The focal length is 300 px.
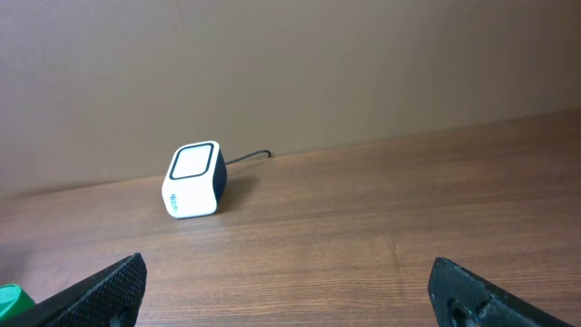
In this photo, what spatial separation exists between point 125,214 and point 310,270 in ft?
1.29

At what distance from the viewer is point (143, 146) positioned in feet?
2.18

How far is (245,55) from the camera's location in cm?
55.3

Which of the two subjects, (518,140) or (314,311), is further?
(518,140)

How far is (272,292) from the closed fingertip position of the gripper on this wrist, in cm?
24.8

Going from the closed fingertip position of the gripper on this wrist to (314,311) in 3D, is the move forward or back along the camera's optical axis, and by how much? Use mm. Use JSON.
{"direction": "forward", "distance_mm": 193}

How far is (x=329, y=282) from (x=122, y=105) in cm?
56.0

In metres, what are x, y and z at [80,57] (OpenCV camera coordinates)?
(-0.413, -0.208, 0.580)

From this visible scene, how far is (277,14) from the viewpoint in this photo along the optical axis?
0.52 metres

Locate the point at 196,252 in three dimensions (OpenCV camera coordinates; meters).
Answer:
(-0.126, 0.125, 0.405)

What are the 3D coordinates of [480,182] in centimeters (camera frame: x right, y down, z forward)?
(27.4, 2.8, 41.5)

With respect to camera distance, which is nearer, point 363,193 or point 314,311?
point 314,311

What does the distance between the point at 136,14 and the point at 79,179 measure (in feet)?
1.42

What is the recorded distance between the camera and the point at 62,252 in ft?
1.57

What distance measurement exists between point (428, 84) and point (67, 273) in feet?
2.21

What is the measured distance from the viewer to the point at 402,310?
26.9 centimetres

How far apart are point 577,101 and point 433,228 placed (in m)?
0.45

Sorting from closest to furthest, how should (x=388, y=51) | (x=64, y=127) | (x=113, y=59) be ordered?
(x=388, y=51) < (x=113, y=59) < (x=64, y=127)

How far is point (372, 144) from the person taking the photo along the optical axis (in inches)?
23.43

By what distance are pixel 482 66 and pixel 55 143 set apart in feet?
3.00

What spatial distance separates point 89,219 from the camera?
566 millimetres

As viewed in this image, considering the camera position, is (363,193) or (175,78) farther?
(175,78)

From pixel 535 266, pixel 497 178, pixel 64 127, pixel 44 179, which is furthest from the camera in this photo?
pixel 44 179

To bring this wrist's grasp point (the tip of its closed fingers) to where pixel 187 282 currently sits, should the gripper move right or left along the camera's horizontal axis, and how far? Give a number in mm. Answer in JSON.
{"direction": "left", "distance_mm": 123}

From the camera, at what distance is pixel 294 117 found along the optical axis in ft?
1.97

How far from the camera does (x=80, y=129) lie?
656mm

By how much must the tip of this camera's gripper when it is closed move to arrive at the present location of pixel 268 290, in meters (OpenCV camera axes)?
(-0.021, 0.106, 0.228)
